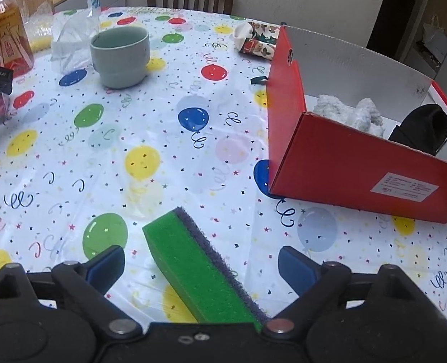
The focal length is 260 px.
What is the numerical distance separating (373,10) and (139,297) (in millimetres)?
1481

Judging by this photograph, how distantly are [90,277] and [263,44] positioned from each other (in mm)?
442

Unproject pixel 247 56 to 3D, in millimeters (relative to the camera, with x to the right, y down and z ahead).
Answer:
(47, -230, 454)

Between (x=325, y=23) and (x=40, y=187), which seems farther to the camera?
(x=325, y=23)

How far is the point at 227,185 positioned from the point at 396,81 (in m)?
0.329

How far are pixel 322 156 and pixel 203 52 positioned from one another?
13.16 inches

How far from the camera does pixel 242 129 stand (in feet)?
1.076

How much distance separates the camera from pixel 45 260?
19.8 cm

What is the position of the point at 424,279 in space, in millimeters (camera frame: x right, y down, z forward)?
(238, 110, 231)

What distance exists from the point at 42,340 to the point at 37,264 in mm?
206

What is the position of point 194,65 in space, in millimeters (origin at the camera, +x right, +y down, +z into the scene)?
(-45, -193, 415)

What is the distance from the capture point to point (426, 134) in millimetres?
265

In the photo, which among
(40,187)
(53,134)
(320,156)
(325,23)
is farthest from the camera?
(325,23)

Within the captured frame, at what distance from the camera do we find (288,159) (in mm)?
228

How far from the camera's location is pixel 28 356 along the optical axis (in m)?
0.035

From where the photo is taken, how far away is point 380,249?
24.9 cm

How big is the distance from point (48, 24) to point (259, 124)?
1.667 feet

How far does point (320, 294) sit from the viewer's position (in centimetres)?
7.2

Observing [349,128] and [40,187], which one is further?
[40,187]

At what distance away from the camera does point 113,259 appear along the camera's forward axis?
111 millimetres

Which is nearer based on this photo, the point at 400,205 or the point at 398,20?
the point at 400,205

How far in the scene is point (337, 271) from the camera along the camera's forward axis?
86 mm

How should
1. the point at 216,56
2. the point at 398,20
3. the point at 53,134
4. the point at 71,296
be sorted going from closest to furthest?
the point at 71,296
the point at 53,134
the point at 216,56
the point at 398,20
